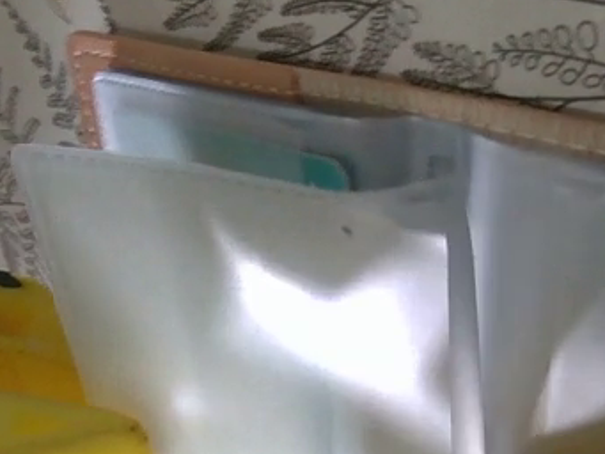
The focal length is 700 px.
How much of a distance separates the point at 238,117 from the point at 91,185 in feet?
0.075

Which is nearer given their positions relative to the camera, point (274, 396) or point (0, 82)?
point (274, 396)

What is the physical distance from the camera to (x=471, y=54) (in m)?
0.077

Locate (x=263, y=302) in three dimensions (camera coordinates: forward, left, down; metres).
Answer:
(0.098, 0.005, 0.011)

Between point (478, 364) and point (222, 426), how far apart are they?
5.0cm

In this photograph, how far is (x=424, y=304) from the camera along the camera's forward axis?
0.083 m

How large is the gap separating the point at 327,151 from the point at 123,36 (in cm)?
5.5

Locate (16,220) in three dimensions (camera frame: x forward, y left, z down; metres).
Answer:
(0.195, 0.076, -0.001)

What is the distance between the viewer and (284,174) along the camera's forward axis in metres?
0.098

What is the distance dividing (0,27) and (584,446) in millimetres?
148

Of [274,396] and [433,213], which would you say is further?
[274,396]

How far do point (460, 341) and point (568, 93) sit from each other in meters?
0.032

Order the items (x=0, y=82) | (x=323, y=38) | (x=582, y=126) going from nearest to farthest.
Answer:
(x=582, y=126), (x=323, y=38), (x=0, y=82)

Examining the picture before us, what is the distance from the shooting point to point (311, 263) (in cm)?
9.0

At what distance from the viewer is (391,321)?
0.087m

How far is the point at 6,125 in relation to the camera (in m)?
0.177

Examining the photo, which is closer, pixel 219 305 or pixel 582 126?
pixel 582 126

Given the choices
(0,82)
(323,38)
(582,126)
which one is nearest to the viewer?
(582,126)

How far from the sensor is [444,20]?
0.078 m

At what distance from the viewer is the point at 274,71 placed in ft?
0.328

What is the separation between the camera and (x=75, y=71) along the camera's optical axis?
0.468ft

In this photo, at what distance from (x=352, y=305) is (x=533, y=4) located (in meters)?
0.042

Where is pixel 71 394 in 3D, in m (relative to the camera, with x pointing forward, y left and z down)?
(0.108, 0.035, 0.026)
